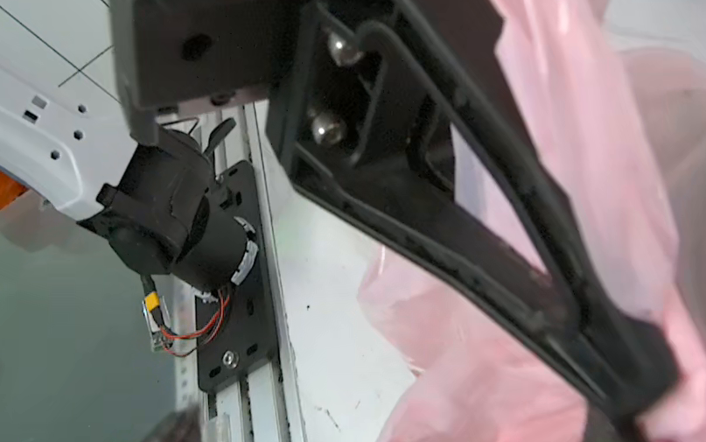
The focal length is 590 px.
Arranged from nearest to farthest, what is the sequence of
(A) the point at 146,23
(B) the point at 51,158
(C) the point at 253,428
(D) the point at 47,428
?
(A) the point at 146,23 → (B) the point at 51,158 → (C) the point at 253,428 → (D) the point at 47,428

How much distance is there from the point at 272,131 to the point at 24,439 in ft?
1.813

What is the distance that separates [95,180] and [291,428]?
20.5 cm

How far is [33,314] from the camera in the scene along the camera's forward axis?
0.661 meters

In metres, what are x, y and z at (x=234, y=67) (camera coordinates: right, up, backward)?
(-0.024, 0.029, -0.117)

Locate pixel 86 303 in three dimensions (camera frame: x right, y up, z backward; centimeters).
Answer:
(-26.4, -7.0, -62.6)

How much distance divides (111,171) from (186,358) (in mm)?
176

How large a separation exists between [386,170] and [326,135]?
0.56 inches

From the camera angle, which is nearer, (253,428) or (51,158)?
(51,158)

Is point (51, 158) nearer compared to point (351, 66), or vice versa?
point (351, 66)

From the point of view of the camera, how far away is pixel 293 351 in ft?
1.530

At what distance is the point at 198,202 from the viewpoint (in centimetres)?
45.3

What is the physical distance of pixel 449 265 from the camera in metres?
0.113

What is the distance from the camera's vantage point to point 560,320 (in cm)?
9.4

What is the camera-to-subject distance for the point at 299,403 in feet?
1.451

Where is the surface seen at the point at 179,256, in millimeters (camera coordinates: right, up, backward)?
(-129, -21, -465)

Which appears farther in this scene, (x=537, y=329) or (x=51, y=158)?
(x=51, y=158)

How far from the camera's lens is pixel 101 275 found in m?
0.634

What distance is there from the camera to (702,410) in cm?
8.4

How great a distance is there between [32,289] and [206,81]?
661 millimetres

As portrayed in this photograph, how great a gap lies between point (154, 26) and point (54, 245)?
68.1 cm

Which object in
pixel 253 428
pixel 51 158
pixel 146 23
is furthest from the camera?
pixel 253 428

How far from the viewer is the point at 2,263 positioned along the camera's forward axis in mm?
745
